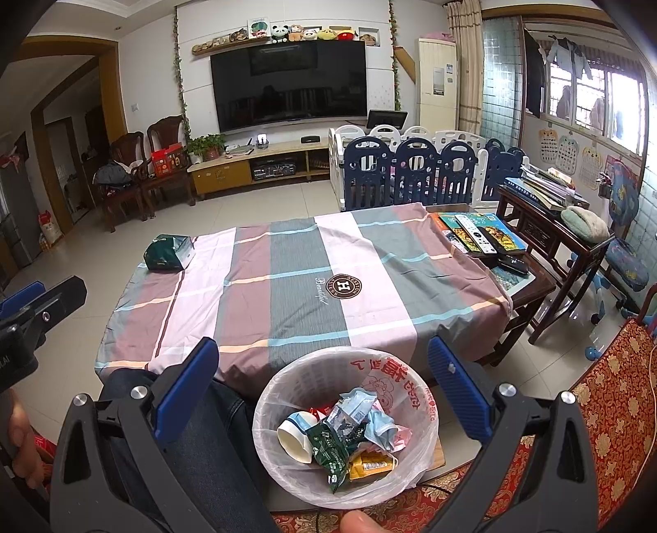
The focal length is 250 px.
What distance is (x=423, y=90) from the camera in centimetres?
210.1

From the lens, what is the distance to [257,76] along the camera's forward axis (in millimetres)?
2075

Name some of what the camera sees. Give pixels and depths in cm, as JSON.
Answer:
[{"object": "paper cup", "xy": [293, 437], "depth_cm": 34.2}, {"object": "yellow packet", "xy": [369, 465], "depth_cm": 33.4}, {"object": "waste bin", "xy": [427, 434], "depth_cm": 29.3}, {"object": "green wrapper", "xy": [328, 448], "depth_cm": 32.7}]

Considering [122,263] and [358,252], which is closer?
[358,252]

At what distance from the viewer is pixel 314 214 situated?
1989 millimetres

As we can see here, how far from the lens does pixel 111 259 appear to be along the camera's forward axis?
1746mm

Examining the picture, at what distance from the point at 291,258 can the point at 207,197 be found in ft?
7.656

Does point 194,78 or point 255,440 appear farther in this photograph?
point 194,78

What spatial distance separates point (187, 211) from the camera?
2.289 m

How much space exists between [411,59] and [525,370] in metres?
3.231

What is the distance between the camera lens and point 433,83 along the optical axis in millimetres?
2015

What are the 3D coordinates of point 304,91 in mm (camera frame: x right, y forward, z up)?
(-226, 2269, 1907)

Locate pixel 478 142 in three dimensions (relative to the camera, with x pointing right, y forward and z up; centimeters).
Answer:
(176.1, 225.9, 142.8)

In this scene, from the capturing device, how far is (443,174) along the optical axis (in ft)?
5.734

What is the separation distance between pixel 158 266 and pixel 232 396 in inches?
20.09

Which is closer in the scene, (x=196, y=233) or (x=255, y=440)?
(x=255, y=440)

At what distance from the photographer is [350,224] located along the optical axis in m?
0.810

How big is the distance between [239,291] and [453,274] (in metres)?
0.530
